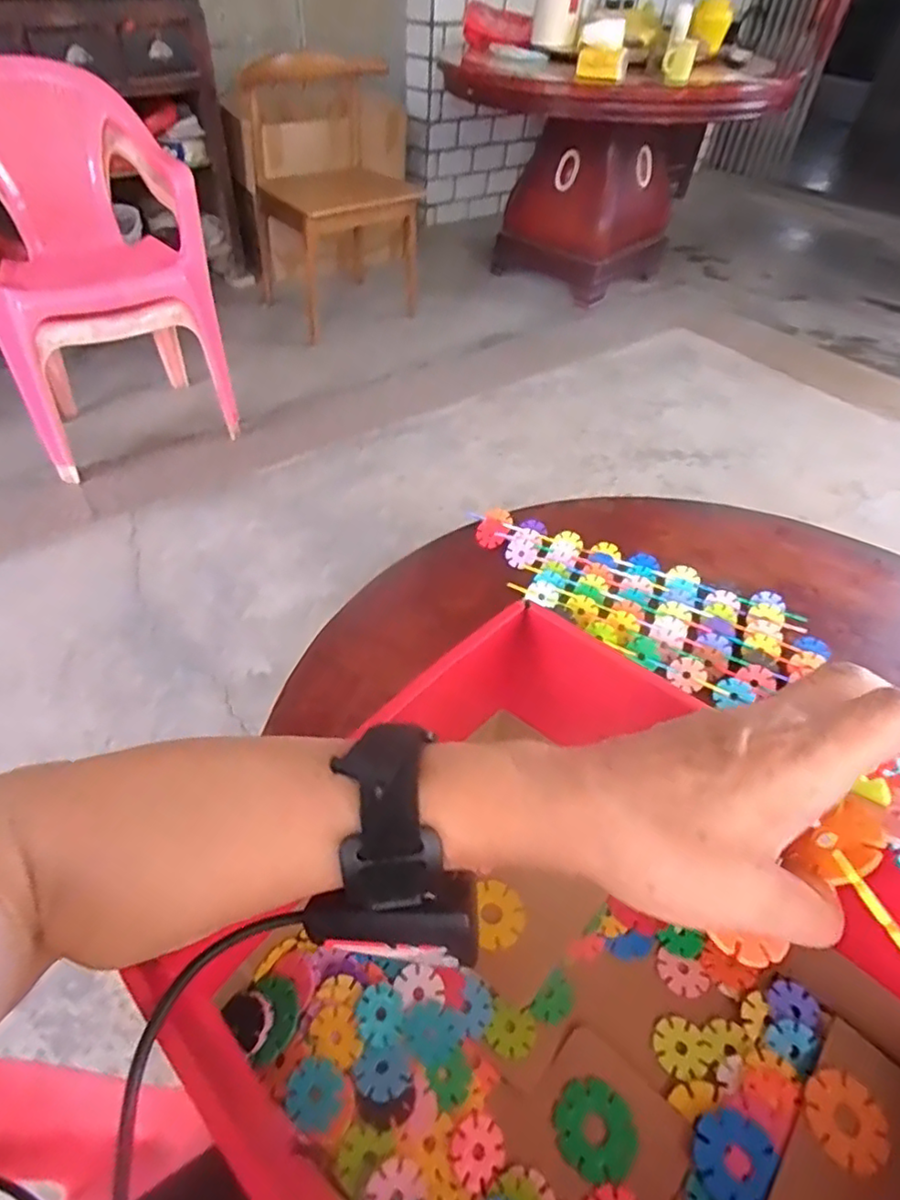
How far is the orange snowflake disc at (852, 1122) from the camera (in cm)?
33.4
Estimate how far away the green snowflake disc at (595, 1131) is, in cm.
34.6
